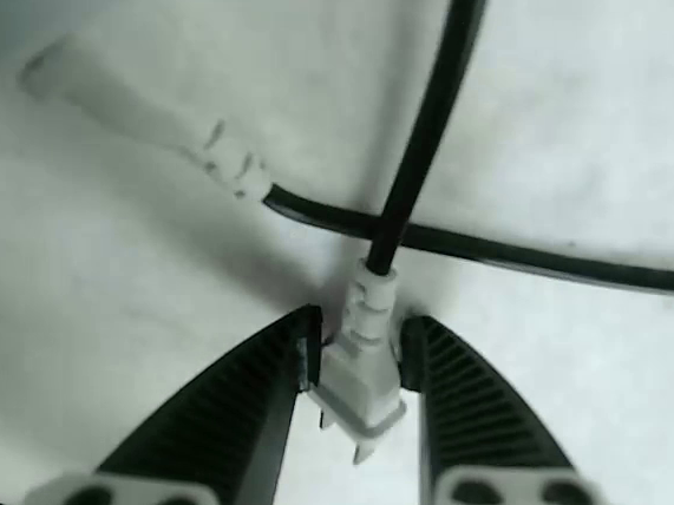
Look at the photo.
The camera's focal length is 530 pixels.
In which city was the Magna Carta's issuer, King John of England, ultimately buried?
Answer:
King John was buried in Worcester, in Worcester Cathedral.
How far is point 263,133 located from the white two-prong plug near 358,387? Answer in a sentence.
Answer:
They're about 6.0 centimeters apart.
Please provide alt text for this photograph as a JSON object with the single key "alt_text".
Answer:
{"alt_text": "Two ridged black gripper fingers hold a white pronged connector on a black cable, which crosses another black cable with a white end on a pale surface."}
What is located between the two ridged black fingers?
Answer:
A white connector
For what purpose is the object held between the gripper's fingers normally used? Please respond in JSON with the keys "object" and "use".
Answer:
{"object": "white connector on a black cable", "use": "making an electrical connection"}
